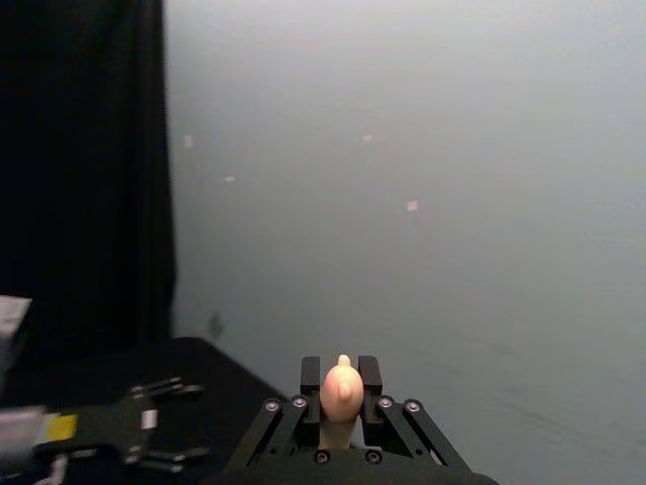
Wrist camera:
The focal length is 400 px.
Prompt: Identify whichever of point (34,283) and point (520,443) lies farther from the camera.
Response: point (34,283)

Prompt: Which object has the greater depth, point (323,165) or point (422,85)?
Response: point (323,165)

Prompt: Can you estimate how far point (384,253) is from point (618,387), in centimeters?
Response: 27.7

